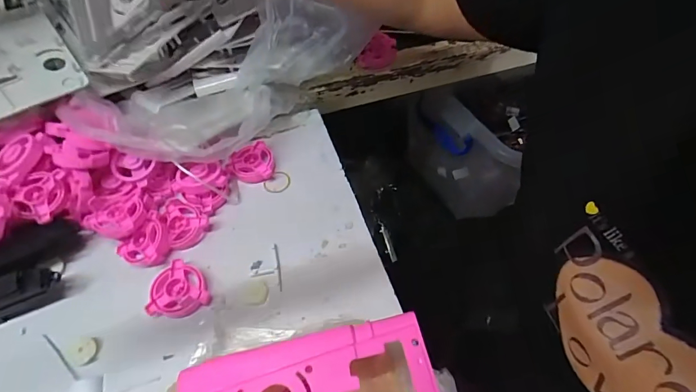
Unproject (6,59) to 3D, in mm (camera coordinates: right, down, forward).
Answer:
(-364, -145, 411)

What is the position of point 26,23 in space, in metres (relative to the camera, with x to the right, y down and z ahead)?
(-0.363, -0.195, 0.437)

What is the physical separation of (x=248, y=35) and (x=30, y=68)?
0.232m

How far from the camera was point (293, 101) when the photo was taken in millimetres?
501

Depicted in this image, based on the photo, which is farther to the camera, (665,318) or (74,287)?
(74,287)

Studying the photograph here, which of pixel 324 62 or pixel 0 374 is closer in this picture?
pixel 0 374

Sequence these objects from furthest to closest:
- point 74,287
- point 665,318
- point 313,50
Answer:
1. point 313,50
2. point 74,287
3. point 665,318

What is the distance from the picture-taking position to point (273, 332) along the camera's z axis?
353 millimetres

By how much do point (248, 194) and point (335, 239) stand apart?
114mm

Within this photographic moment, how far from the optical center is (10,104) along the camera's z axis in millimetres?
381

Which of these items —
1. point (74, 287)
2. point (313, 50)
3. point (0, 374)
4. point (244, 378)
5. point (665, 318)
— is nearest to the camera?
point (665, 318)

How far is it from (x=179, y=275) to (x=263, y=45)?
0.256 m

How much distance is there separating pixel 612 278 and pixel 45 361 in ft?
1.454

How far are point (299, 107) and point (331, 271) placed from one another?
0.754 feet

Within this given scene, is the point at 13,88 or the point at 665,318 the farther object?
the point at 13,88

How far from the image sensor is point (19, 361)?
33.8 centimetres

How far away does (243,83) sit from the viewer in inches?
17.98

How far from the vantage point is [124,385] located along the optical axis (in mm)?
330

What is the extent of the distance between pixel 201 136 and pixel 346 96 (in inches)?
8.55

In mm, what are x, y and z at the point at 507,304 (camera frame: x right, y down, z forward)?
(155, 106, 375)

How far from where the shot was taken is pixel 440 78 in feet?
1.907

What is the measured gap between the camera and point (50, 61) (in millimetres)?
425

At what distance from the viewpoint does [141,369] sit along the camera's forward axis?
0.337 m
